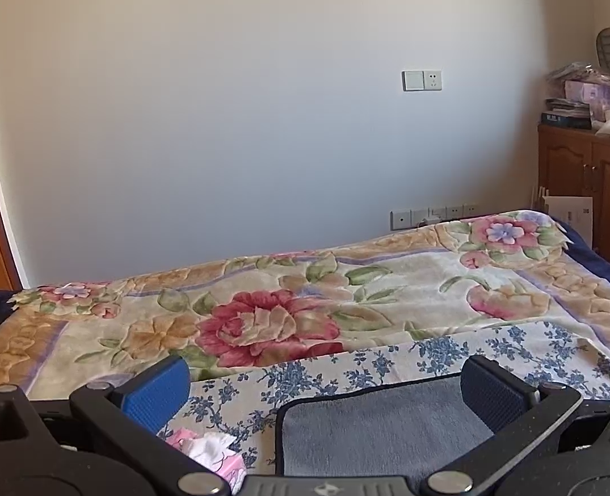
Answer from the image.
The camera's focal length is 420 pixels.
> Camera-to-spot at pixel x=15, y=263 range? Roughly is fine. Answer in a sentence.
The distance between the lens and the spot at pixel x=15, y=263 is 1.6 meters.
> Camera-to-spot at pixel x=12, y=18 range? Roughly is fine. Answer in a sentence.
The distance between the lens and the spot at pixel x=12, y=18 is 1.3 meters.
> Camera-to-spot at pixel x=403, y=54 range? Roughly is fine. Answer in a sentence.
The distance between the lens and the spot at pixel x=403, y=54 is 1.5 meters.
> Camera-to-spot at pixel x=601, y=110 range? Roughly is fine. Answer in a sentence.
The distance between the lens and the spot at pixel x=601, y=110 is 1.3 meters.
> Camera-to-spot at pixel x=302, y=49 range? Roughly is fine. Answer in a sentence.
The distance between the lens and the spot at pixel x=302, y=49 is 1.5 meters.
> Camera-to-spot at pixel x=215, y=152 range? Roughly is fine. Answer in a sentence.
The distance between the lens and the spot at pixel x=215, y=152 is 1.6 meters.
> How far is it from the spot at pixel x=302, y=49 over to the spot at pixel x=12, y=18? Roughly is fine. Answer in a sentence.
The real-world distance between the spot at pixel x=302, y=49 and the spot at pixel x=12, y=18 is approximately 1.3 meters.
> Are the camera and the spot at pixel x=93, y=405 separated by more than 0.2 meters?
no
